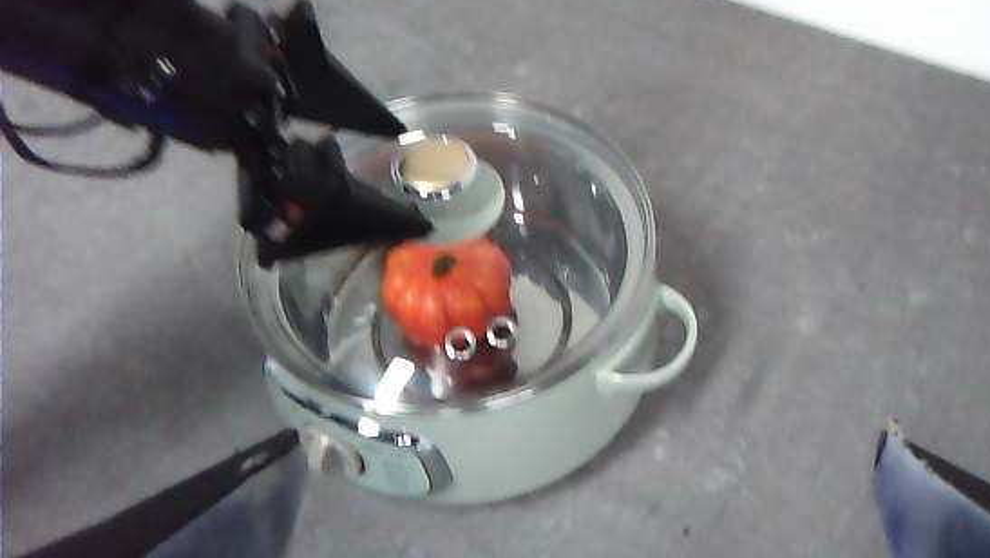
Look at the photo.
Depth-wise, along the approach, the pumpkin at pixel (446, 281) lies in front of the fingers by 34.7 centimeters.
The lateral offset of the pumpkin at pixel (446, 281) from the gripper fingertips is 8.8 centimeters to the left.
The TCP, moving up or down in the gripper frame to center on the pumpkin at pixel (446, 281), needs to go 9.9 centimeters down.
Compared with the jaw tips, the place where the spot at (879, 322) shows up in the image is higher.
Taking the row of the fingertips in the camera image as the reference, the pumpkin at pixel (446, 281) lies above it.
